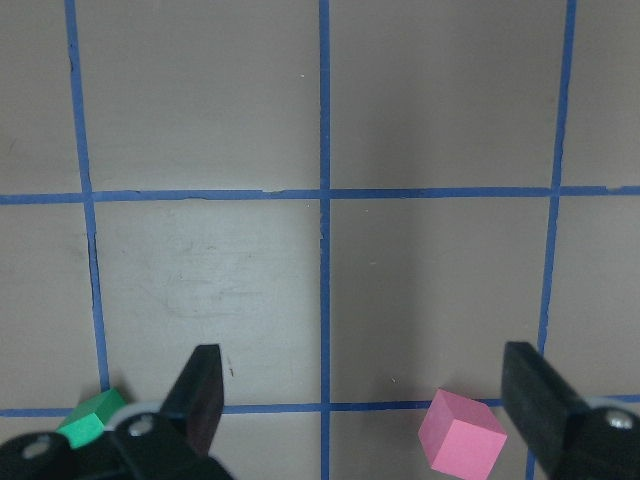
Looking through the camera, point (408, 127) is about 47.0 centimetres away.
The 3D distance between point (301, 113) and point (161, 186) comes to 15.8 centimetres.
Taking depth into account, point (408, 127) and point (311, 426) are 34.2 centimetres apart.
